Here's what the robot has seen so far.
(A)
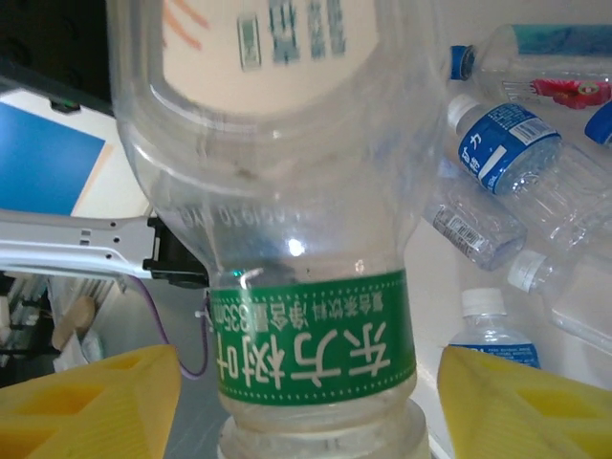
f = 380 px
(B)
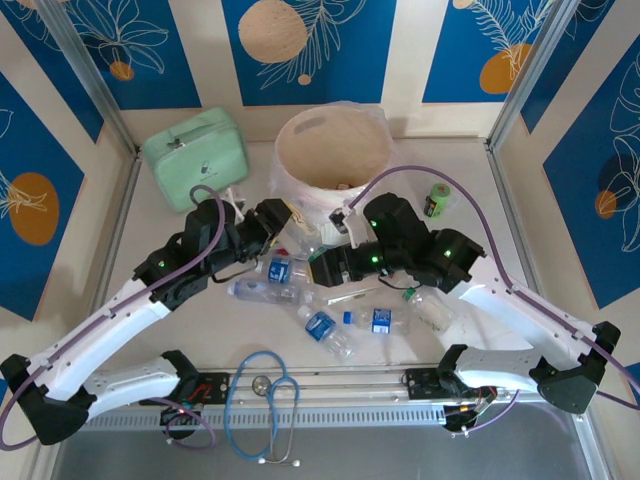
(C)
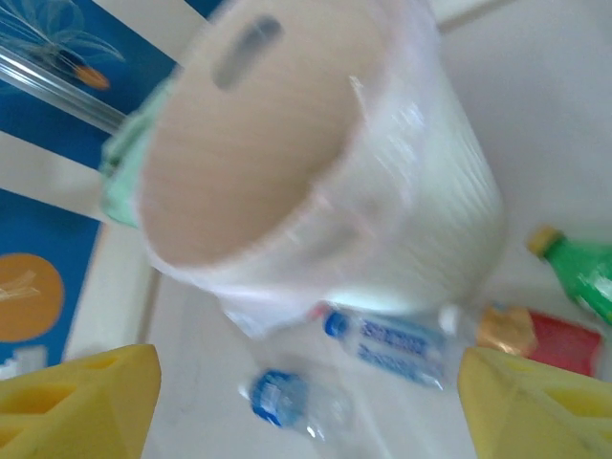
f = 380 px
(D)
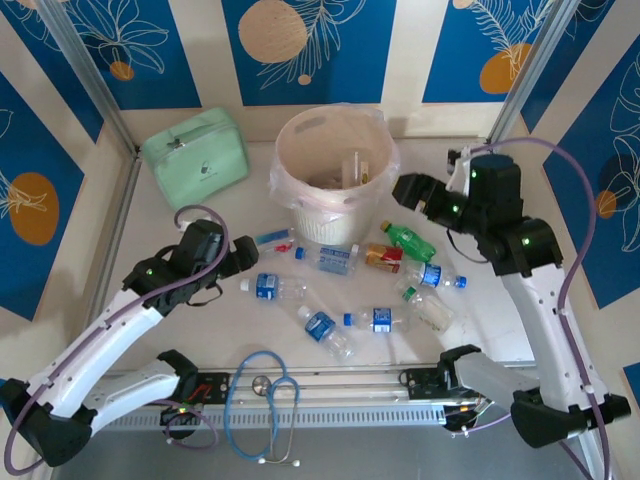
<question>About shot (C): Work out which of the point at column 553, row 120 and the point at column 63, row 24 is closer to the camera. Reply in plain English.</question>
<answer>Of the point at column 553, row 120 and the point at column 63, row 24, the one in front from the camera's view is the point at column 553, row 120.</answer>
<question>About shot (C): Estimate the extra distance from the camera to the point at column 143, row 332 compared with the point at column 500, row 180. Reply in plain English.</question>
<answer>From the viewpoint, the point at column 143, row 332 is farther than the point at column 500, row 180 by approximately 388 mm.</answer>
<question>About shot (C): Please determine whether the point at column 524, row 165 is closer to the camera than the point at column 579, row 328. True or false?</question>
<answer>false</answer>
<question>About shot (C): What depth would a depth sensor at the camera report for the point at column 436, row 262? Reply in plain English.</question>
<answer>The estimated depth of the point at column 436, row 262 from the camera is 305 mm.</answer>
